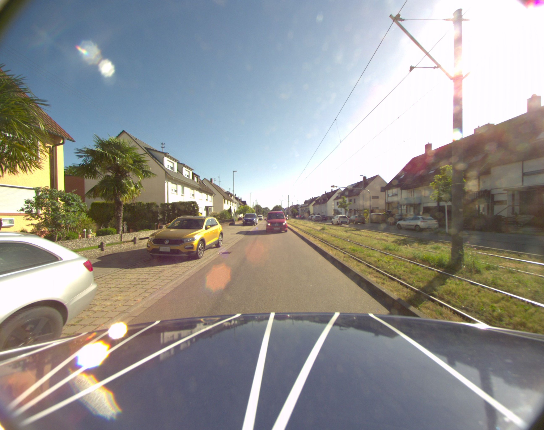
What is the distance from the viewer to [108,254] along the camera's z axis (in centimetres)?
704

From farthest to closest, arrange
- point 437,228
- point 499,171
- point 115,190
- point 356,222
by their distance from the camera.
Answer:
1. point 356,222
2. point 499,171
3. point 437,228
4. point 115,190

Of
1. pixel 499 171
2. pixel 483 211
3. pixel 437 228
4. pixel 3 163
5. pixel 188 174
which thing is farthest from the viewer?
pixel 188 174

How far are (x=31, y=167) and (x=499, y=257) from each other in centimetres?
1533

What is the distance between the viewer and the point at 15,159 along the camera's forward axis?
4938 mm

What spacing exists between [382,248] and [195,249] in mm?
7936

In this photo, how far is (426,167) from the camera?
98.9 feet

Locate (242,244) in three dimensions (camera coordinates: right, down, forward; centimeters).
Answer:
(-181, 163, 1150)

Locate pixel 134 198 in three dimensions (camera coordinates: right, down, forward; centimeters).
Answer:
(-714, -96, 985)

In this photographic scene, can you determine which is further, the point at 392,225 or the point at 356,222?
the point at 356,222

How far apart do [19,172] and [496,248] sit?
18560 mm

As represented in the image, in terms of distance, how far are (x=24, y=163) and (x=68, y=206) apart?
87.0 inches

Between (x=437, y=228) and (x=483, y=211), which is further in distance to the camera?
(x=483, y=211)

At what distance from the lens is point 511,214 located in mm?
17325

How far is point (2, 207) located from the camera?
8625 mm

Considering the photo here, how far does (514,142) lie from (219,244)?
29676 millimetres

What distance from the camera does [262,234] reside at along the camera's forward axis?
17.3 m

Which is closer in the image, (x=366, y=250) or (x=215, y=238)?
(x=366, y=250)

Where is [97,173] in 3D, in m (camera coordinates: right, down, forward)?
(-9.08, -2.26, 9.88)

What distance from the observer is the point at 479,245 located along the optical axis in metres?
9.71

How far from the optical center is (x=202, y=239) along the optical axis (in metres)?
7.21

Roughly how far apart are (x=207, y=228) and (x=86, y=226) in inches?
324

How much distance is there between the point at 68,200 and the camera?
6.88 m
